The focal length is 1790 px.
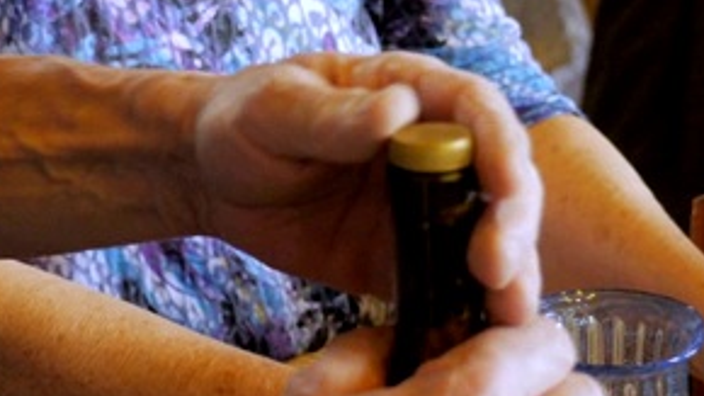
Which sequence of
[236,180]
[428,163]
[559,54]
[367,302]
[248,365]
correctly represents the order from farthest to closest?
[559,54] > [367,302] > [248,365] > [236,180] > [428,163]

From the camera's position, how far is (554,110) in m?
1.51

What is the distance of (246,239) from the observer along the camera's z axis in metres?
0.92

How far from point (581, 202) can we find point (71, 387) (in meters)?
0.44

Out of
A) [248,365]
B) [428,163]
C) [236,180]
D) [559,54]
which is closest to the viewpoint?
[428,163]

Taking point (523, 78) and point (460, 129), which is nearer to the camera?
point (460, 129)

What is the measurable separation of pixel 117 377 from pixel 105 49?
0.27 meters

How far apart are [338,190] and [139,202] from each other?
0.47 feet

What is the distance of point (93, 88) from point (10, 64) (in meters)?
0.07

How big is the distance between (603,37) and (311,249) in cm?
149

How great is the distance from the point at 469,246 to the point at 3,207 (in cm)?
38

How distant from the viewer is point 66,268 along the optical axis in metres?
1.36

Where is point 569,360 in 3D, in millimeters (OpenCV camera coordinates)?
(91, 68, 755)

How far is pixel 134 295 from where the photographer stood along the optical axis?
54.7 inches

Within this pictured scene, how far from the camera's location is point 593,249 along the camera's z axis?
4.55 feet

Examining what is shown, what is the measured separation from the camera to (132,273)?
1.39 metres

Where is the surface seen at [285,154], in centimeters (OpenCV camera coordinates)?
(-3, -2, 83)

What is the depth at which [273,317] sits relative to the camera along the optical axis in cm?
143

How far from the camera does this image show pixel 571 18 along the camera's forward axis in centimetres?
317

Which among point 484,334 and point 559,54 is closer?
point 484,334

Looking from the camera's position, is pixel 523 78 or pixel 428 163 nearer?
pixel 428 163

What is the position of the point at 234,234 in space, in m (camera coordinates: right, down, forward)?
(-0.06, 0.02, 0.92)

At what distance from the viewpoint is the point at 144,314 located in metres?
1.27
